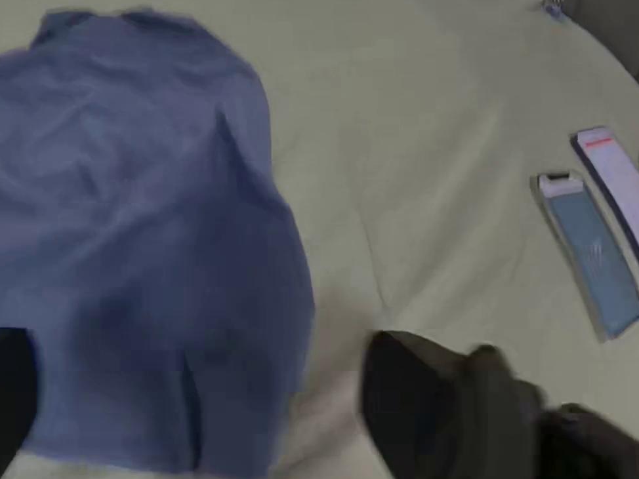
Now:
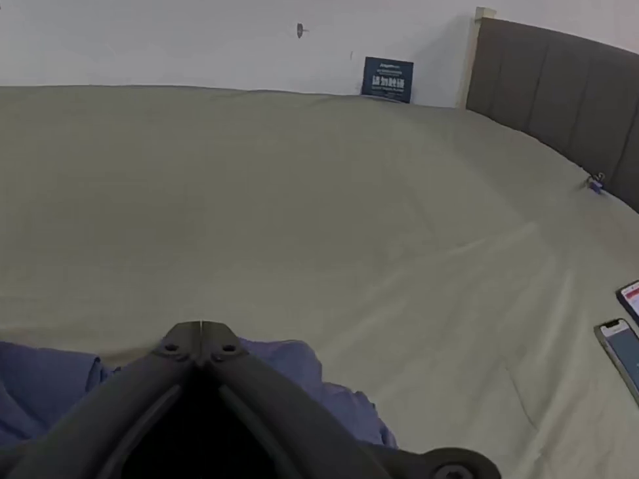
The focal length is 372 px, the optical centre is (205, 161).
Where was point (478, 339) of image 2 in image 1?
[326, 178]
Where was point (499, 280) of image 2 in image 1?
[383, 103]
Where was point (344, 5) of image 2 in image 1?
out of view
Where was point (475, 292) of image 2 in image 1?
[340, 117]
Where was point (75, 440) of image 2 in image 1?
on the gripper
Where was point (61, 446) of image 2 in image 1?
on the gripper
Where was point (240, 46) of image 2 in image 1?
out of view
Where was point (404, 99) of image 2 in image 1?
out of view
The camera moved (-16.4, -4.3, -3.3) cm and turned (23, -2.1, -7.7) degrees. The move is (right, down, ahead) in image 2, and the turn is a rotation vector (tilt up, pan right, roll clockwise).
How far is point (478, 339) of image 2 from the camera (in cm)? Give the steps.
Match in image 1: (326, 178)
Lens distortion: too large to triangulate
Depth ≈ 25.3 cm
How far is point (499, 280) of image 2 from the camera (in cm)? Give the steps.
Match in image 1: (383, 103)
Lens distortion: too large to triangulate
Depth ≈ 31.4 cm
